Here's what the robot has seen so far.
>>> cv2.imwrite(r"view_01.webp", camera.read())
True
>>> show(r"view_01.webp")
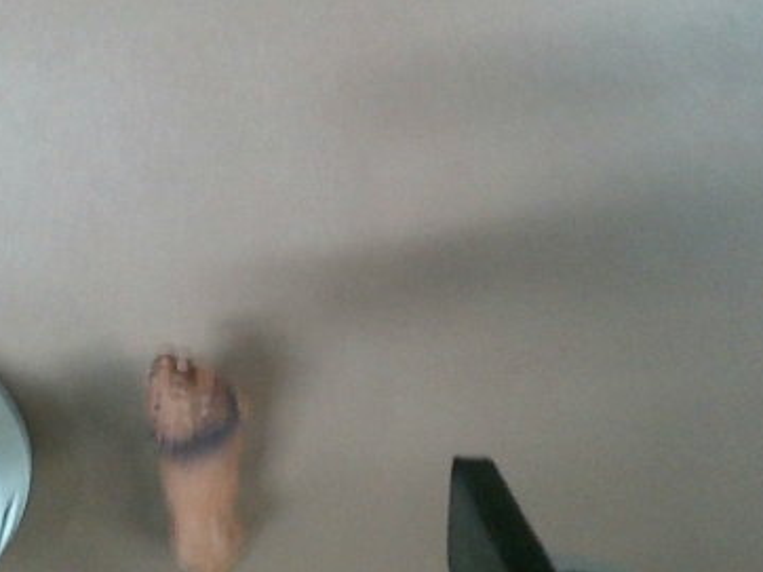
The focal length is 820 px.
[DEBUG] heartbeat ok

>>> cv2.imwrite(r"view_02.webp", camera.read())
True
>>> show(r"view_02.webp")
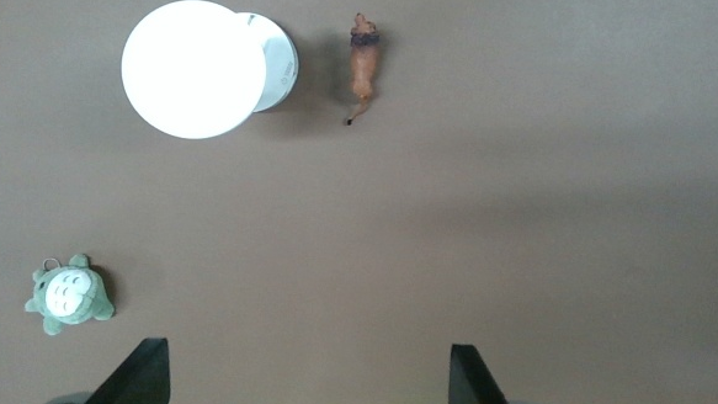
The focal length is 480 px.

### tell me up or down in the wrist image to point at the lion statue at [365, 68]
Camera frame says up.

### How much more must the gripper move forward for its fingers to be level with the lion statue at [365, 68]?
0.401 m along the approach axis.

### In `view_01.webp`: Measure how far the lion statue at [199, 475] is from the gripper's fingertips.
Distance is 0.136 m.

